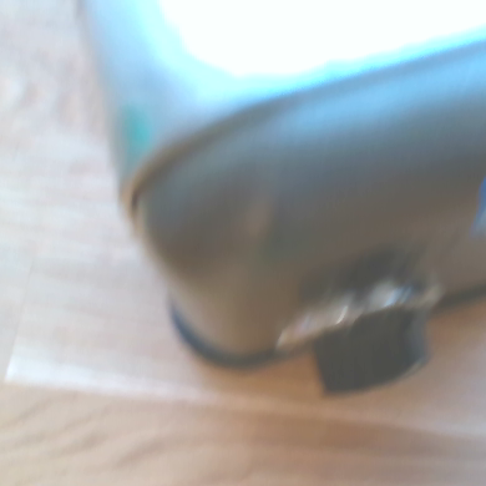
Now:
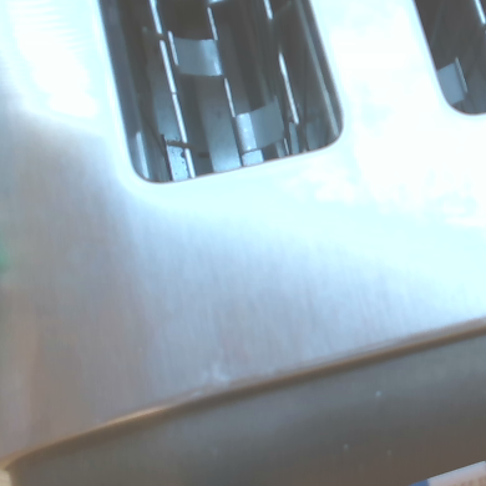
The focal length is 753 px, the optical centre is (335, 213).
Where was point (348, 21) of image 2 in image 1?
out of view
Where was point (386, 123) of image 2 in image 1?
out of view
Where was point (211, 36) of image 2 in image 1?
out of view
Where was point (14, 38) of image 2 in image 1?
out of view
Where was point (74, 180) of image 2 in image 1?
out of view
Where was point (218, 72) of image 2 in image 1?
out of view
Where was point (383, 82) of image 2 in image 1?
out of view
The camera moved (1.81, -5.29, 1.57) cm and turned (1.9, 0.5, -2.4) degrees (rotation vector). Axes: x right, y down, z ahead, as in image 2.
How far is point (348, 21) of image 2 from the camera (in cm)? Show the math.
In image 1: out of view, so can't triangulate
Depth ≈ 13.8 cm
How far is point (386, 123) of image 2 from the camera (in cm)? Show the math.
In image 1: out of view, so can't triangulate
Depth ≈ 13.3 cm
